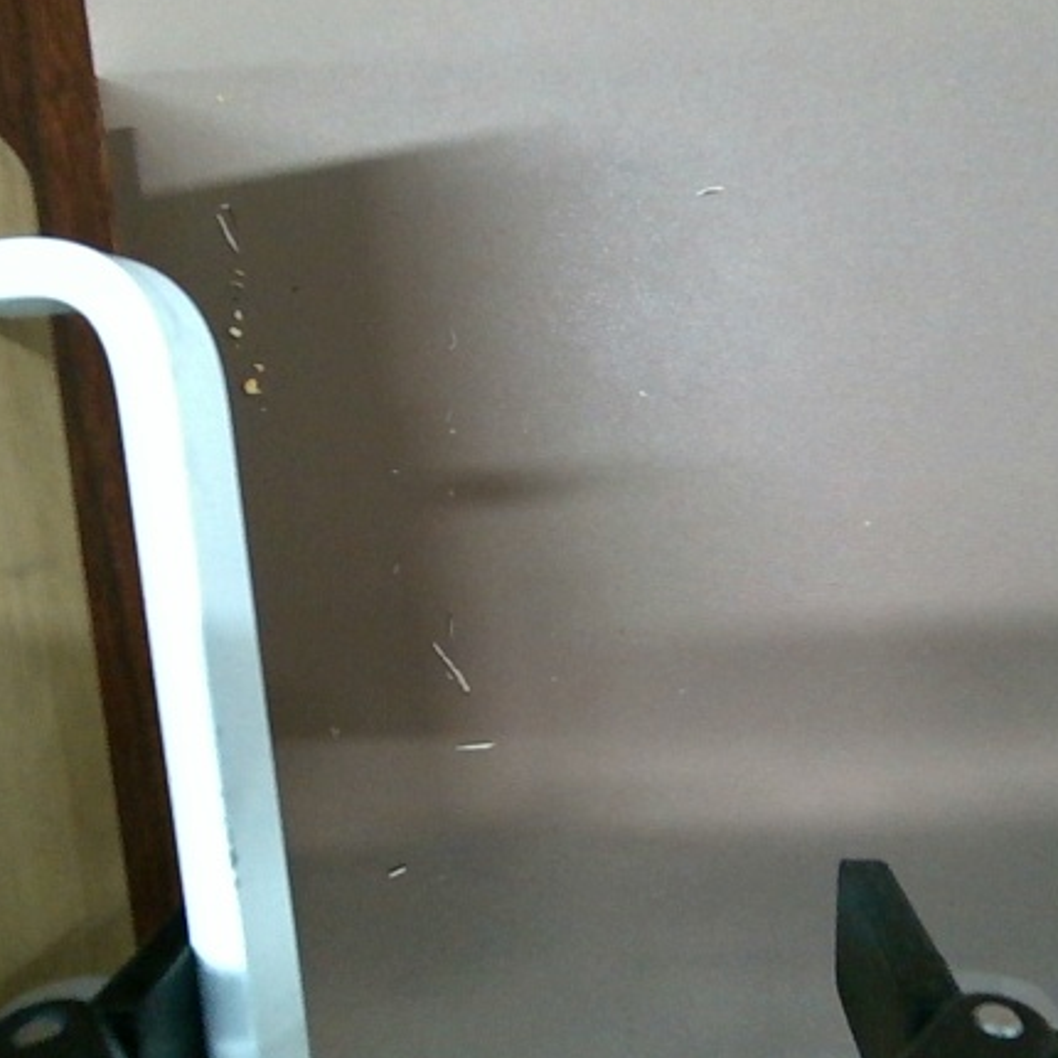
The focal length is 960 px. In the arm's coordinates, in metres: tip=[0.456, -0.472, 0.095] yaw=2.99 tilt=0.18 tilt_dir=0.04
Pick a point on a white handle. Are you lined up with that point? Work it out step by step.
White handle: at (195, 660)
Spot straight below the gripper: (648, 699)
Error right in the image ≈ -0.030 m
Error up in the image ≈ 0.052 m
Image right, in the arm's axes = (cos(yaw), sin(yaw)) = (cos(2.99), sin(2.99)) = (-0.989, 0.151)
Image up, in the arm's axes = (-sin(yaw), cos(yaw)) = (-0.151, -0.989)
Move = error right × image right + error up × image up = -0.030 × (-0.989, 0.151) + 0.052 × (-0.151, -0.989) = (0.022, -0.056) m
Target = tip + move = (0.456, -0.472) + (0.022, -0.056) = (0.478, -0.528) m
Length of the move = √(0.022² + (-0.056)²) = 0.060 m
Lined up (within 0.02 m)? 0.060 ≥ 0.02, so no
